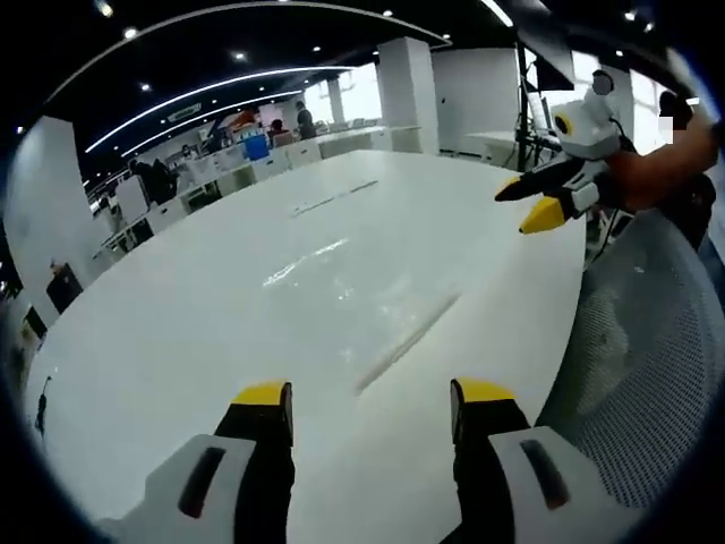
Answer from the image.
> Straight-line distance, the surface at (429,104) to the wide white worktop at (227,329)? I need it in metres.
Somewhere around 4.799 m.
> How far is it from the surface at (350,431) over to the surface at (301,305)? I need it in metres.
approx 0.173 m
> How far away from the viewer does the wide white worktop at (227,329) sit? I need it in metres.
Maybe 0.274 m.
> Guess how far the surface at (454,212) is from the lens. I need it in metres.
Its depth is about 0.470 m.
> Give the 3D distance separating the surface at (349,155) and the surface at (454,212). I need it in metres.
Just about 0.902 m.
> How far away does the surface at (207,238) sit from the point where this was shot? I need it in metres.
It's roughly 0.536 m from the lens.
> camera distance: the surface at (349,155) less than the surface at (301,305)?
nope
